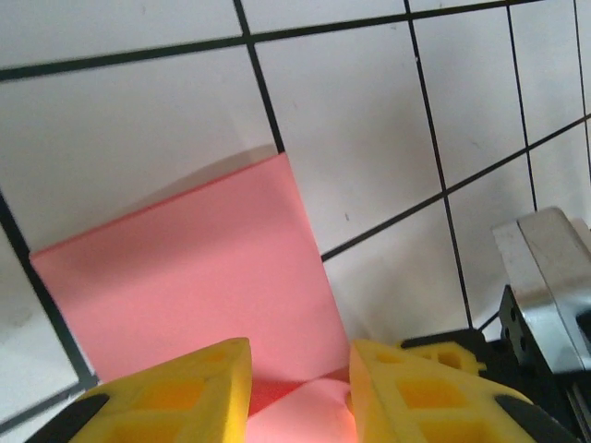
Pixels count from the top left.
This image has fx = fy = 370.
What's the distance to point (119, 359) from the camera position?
5.1in.

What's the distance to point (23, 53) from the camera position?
4.3in.

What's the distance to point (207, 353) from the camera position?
3.2in.

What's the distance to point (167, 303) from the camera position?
5.4in.

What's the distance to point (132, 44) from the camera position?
4.9in.

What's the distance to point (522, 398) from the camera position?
2.5in.

